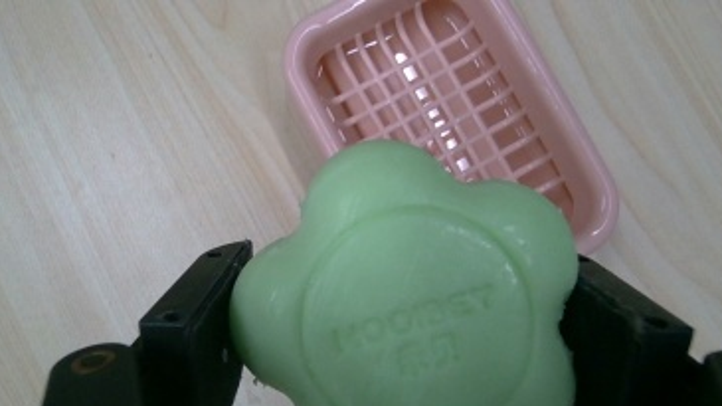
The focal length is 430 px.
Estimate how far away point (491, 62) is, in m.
0.163
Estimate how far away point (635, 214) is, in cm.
18.2
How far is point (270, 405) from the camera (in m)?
0.175
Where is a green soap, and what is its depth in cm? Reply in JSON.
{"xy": [398, 304], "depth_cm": 6.8}
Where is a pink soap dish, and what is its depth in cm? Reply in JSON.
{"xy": [422, 74], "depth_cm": 16.7}
